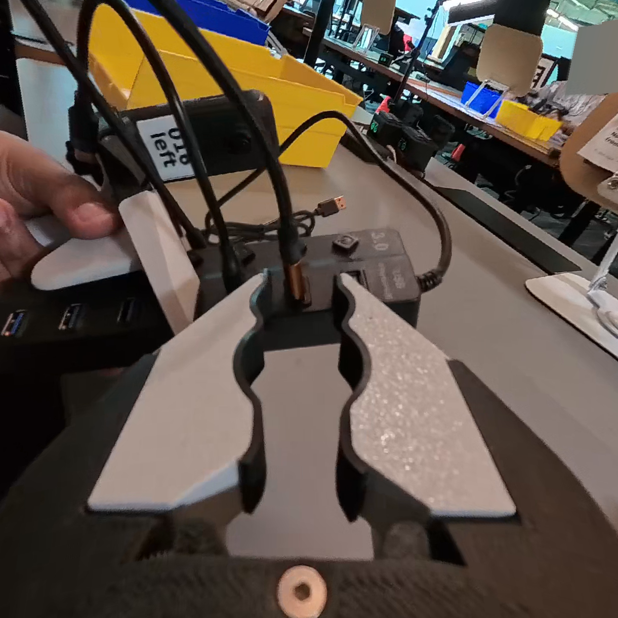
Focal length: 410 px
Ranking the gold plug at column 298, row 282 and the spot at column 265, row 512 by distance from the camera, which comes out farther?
the spot at column 265, row 512
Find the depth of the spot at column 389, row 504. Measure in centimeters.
around 6.9 centimeters
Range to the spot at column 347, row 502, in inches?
around 3.1 inches
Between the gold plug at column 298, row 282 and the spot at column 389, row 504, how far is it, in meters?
around 0.091 meters
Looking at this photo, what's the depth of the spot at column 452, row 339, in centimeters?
around 35.7 centimeters
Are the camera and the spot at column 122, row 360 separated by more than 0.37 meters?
no
